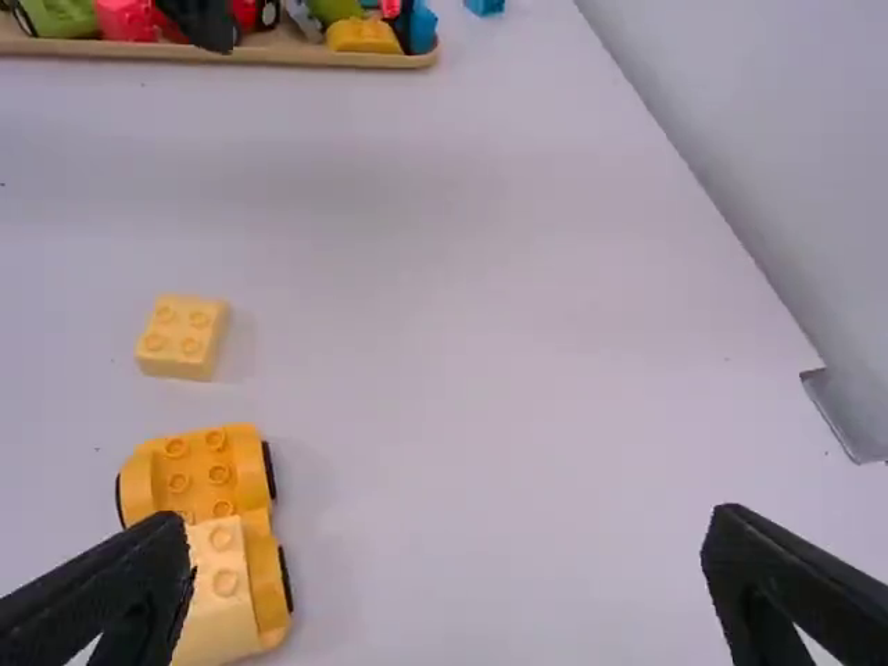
### how do i move the hand so it points straight at the paler block at (x=215, y=598), left/right and up/down
Use a full sentence.
Before approaching the paler block at (x=215, y=598), the arm must first move 0.083 metres to the left and 0.095 metres down.

### Would a 0.079 metres advance of the TCP along its approach vector fall short of the paler block at (x=215, y=598)? (yes/no)
No

